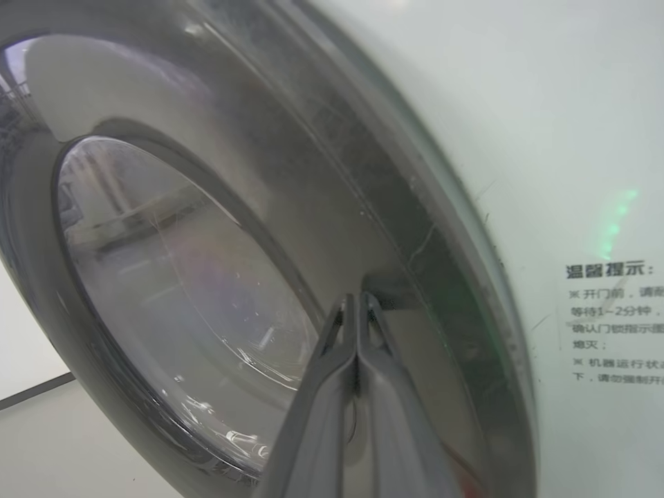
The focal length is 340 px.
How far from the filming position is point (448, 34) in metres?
0.087

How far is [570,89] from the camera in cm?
7.8

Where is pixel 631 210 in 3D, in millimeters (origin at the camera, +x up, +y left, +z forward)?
(10, -75, 82)

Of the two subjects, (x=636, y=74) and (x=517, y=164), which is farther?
(x=517, y=164)

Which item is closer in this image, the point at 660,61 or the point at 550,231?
the point at 660,61

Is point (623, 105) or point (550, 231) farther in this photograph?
point (550, 231)

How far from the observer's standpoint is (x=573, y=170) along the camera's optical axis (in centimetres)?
8.5

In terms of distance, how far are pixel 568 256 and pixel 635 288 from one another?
18mm

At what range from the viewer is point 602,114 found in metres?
0.077

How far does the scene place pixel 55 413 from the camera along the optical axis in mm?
1112

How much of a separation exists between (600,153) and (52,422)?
1495mm

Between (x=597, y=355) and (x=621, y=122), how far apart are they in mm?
70

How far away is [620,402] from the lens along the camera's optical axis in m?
0.104

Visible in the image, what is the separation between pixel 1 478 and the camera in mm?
947

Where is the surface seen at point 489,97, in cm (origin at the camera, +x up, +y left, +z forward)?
(4.0, -4.2, 8.9)

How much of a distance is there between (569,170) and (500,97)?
0.086 feet

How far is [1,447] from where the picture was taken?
1.072m
